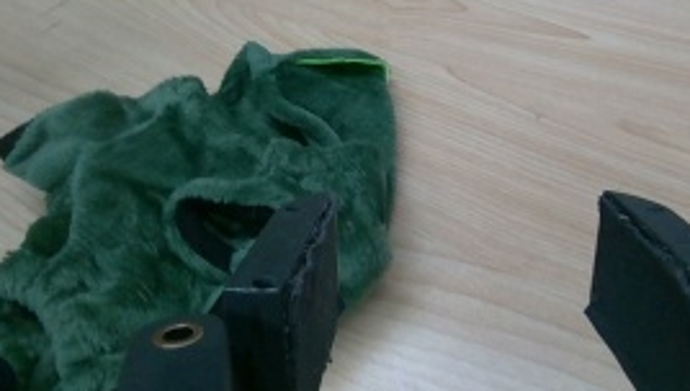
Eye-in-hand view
How far from the surface at (x=644, y=129) is the surface at (x=462, y=196)? Round it.

approx 3 in

Taking depth into account, what's the distance between the surface at (x=387, y=145) and the surface at (x=14, y=42)? Round it.

Estimated: 11 in.

How far is the surface at (x=328, y=68) from me, looking through this camera? Round it.

The depth is 10 in.

I'm trying to tell which is farther from the camera, the surface at (x=387, y=145) or the surface at (x=14, y=42).

The surface at (x=14, y=42) is further away.

Any idea how far the surface at (x=410, y=204) is from the surface at (x=328, y=68)? Round it.

Close to 3 in.

How far into the scene is the surface at (x=137, y=209), counting from the camera? Round it.

It's about 9 in away.

